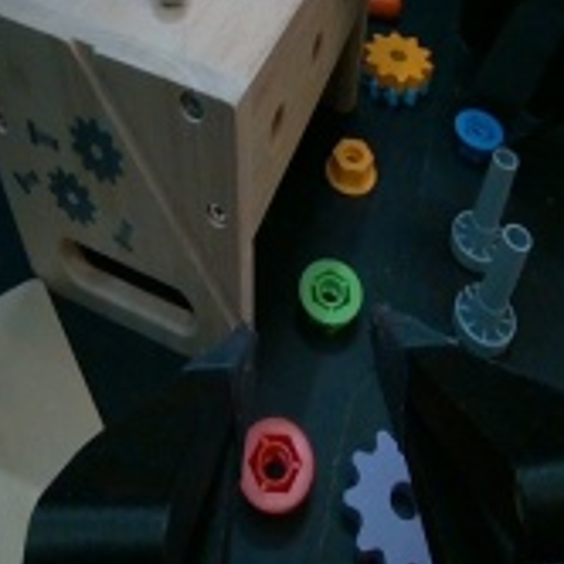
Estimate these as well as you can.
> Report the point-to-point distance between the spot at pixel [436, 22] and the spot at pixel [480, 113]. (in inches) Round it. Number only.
4
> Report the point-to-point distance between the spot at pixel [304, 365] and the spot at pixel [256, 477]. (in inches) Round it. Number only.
2
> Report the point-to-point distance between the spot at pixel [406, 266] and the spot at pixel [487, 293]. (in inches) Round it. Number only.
2
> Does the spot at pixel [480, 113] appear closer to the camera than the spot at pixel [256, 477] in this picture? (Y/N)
N
